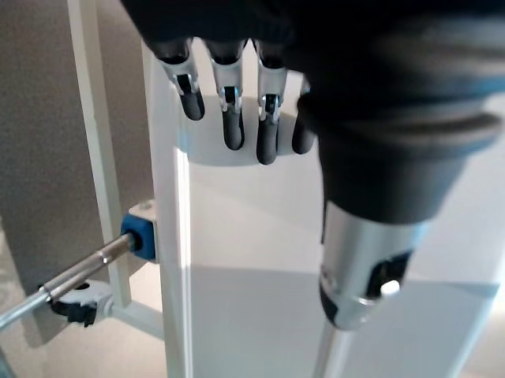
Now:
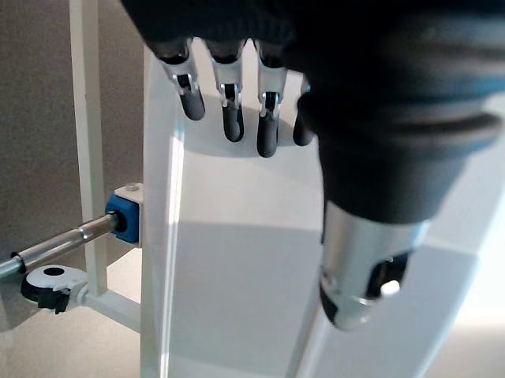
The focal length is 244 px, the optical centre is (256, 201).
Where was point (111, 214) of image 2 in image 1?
[127, 234]
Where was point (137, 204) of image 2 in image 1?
[151, 222]
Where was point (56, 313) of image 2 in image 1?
[85, 325]
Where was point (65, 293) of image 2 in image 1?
[91, 307]
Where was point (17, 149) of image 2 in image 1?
[36, 172]
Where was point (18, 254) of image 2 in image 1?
[44, 286]
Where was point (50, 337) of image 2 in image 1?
[82, 349]
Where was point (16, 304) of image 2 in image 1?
[47, 319]
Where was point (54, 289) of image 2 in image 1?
[82, 304]
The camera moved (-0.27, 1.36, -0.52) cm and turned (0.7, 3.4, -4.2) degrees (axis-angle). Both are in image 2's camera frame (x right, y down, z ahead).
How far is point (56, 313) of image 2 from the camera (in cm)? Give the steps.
In image 1: (85, 325)
Lens distortion: small
With the camera's turn undone = (85, 325) rotated by (-0.7, -3.4, 4.2) degrees = (52, 321)
Parallax in y = 321 − 313 = 8 px, too small to triangulate
Estimated depth ≈ 44.5 cm
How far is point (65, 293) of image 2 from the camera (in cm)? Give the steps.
In image 1: (91, 307)
Lens distortion: small
With the camera's turn undone = (91, 307) rotated by (-0.7, -3.4, 4.2) degrees = (60, 302)
Parallax in y = 302 − 293 = 9 px, too small to triangulate
Estimated depth ≈ 45.9 cm
